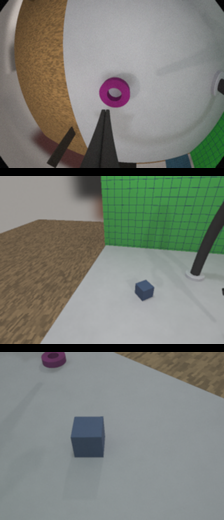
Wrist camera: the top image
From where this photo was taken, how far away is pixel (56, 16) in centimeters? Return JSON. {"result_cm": 90.9}
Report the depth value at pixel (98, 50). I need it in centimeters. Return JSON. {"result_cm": 16.5}
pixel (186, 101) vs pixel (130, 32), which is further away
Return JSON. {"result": "pixel (186, 101)"}
